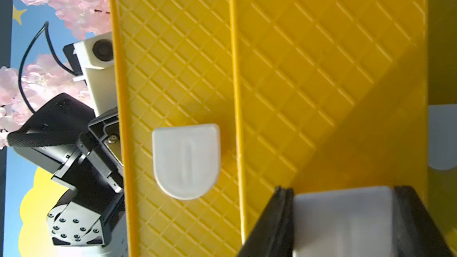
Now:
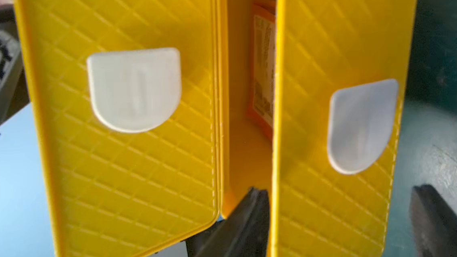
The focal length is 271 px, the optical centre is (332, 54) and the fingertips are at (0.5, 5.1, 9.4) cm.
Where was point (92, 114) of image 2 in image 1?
[156, 179]
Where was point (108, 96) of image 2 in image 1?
[164, 165]
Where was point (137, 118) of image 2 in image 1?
[184, 186]
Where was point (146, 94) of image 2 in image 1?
[191, 165]
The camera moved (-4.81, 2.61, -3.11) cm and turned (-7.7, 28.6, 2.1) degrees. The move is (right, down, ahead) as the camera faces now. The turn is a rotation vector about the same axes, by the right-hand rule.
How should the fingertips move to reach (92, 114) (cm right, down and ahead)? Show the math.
In image 1: (156, 179)
Lens distortion: small
Without the rotation = (156, 179) rotated by (7.7, -28.6, -2.1) degrees = (-123, 220)
Shift in x = -123 − 92 = -215 px
Pixels from centre = -123 − 332 = -455 px
Depth = (focal length × move right − pixels from centre × move ahead) ÷ shift = (271 × (-4.81) − (-455) × (-3.11)) ÷ (-215) = (-1303.51 − 1415.05) ÷ (-215) = -2718.56 ÷ (-215) = 12.6 cm
Right of the camera = (x − centre x) × depth ÷ focal length = (92 − 332) × 12.6 ÷ 271 = -11.2 cm
Down from the camera = (y − centre y) × depth ÷ focal length = (114 − 54) × 12.6 ÷ 271 = 2.8 cm
Offset = (right, down, depth) − fingertips = (-11.2, 2.8, 12.6) − (0.5, 5.1, 9.4) = (-11.7, -2.3, 3.2) cm
Between the fingers? no
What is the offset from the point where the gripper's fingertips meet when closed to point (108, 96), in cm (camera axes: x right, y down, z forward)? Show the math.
In image 1: (164, 165)
Lens distortion: small
Without the rotation = (164, 165) rotated by (7.7, -28.6, -2.1) degrees = (-107, 195)
Shift in x = -107 − 108 = -215 px
Pixels from centre = -107 − 332 = -439 px
Depth = (focal length × move right − pixels from centre × move ahead) ÷ shift = (271 × (-4.81) − (-439) × (-3.11)) ÷ (-215) = (-1303.51 − 1365.29) ÷ (-215) = -2668.8 ÷ (-215) = 12.4 cm
Right of the camera = (x − centre x) × depth ÷ focal length = (108 − 332) × 12.4 ÷ 271 = -10.2 cm
Down from the camera = (y − centre y) × depth ÷ focal length = (96 − 54) × 12.4 ÷ 271 = 1.9 cm
Offset = (right, down, depth) − fingertips = (-10.2, 1.9, 12.4) − (0.5, 5.1, 9.4) = (-10.7, -3.2, 3.0) cm
Between the fingers? no
